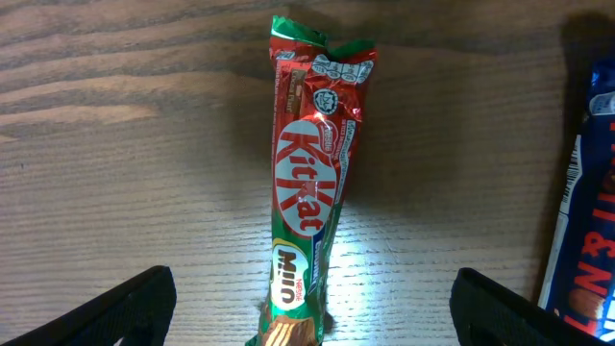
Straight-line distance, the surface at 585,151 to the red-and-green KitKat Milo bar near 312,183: 0.096 m.
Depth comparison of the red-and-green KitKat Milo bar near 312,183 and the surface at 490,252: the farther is the surface at 490,252.
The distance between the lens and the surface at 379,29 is 0.120 m.
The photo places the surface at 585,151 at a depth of 0.108 m.
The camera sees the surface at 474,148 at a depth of 0.123 m.
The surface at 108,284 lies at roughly 0.157 m from the camera.
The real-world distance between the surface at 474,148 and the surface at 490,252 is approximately 0.045 m.
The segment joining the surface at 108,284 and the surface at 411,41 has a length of 0.182 m.
